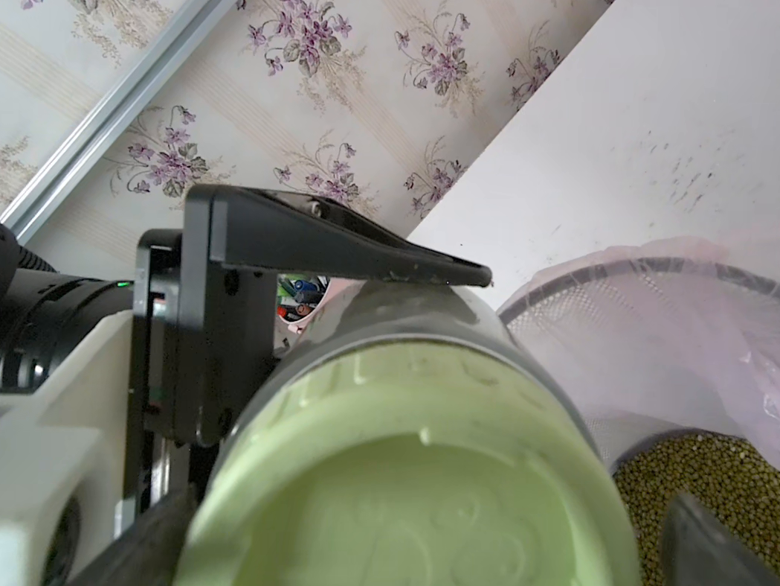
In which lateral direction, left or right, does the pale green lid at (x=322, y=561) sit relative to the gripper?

Left.

